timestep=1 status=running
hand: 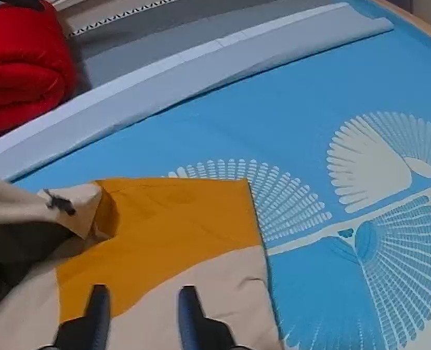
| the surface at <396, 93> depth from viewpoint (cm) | 51 |
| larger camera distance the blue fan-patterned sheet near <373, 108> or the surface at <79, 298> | blue fan-patterned sheet near <373, 108> |
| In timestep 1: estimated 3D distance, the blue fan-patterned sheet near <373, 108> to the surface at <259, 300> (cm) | 38 |
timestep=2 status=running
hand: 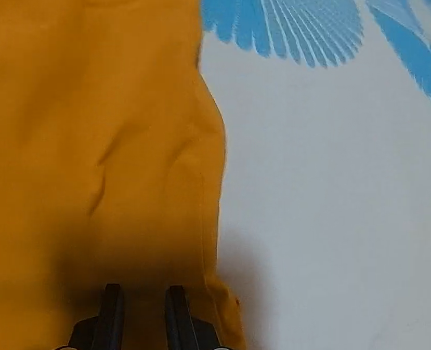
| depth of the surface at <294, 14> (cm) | 24 |
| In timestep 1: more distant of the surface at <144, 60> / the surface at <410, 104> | surface at <144, 60> |
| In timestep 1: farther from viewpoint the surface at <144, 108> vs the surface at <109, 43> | surface at <109, 43> |
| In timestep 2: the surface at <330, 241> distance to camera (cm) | 18 |
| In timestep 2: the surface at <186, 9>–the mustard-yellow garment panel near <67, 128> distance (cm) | 11 |
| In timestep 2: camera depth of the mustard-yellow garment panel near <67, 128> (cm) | 13 |
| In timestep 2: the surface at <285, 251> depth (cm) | 17 |
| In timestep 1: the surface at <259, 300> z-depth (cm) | 28 |
